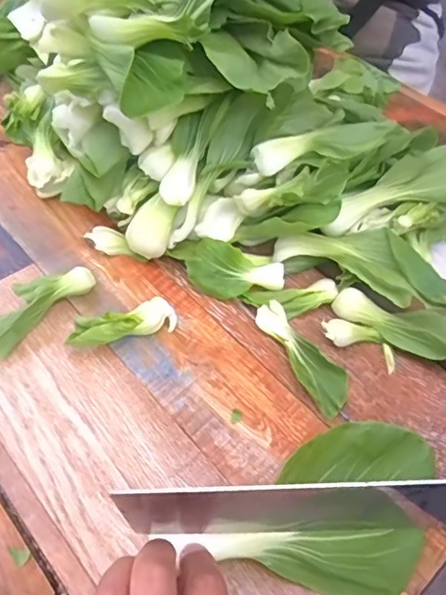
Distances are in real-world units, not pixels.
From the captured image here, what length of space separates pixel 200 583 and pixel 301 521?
0.300 feet

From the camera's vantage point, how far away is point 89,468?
13.10 inches

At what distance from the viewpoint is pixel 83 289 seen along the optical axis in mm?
404

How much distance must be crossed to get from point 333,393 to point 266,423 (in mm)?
52

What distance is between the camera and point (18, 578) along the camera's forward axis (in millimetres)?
290

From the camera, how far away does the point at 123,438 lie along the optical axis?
346 mm

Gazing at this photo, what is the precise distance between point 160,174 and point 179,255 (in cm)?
6.5

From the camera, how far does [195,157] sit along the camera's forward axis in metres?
0.409

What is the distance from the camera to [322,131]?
0.414m

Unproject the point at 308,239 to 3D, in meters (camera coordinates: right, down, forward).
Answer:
(0.069, -0.047, 0.428)

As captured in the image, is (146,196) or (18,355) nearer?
(18,355)

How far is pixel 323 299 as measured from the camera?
415mm

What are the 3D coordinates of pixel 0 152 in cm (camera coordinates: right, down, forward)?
(-22.4, -14.6, 52.6)

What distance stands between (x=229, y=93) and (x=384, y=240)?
0.541ft

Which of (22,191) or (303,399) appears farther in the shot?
(22,191)

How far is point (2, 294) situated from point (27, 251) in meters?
0.049

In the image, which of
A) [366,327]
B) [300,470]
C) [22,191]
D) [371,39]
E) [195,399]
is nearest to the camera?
[300,470]

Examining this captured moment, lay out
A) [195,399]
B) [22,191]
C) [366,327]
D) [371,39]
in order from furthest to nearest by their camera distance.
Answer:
[371,39]
[22,191]
[366,327]
[195,399]

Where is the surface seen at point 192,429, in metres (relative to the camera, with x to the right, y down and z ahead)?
(-0.020, 0.088, 0.352)

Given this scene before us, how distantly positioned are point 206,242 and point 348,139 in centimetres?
13.8

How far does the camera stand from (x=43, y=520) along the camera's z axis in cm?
31.2

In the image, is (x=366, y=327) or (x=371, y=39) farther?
(x=371, y=39)

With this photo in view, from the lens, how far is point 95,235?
0.444 metres
